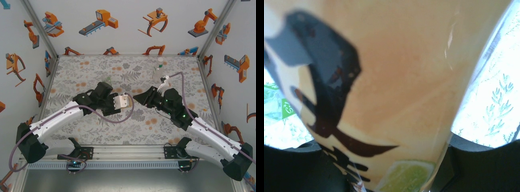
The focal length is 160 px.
**Question:** Given 4 centimetres, is the yellow-labelled amber bottle located at (396,80) nearer the camera than that? Answer yes or no.
**Answer:** No

**Question:** Please tell me the depth of pixel (321,157) as seen from the camera. In centimetres, please.
**Answer:** 6.5

**Question:** Depth-wise, pixel (451,177) or pixel (423,16): which comes first?
**Answer:** pixel (423,16)

**Question:** Along the viewing direction, how far away is pixel (420,148)? In centimetres, please.
**Answer:** 6.4

**Question:** Please determine how far apart pixel (321,157) and the yellow-labelled amber bottle located at (396,80) are. In centimetres, please.
**Answer:** 4.5

**Question:** Give me the range from the camera to pixel (348,162). In centimetres, please.
**Answer:** 6.9

**Question:** Determine the distance from pixel (451,177) to pixel (420,148). In centimetres, please.
**Answer:** 2.0

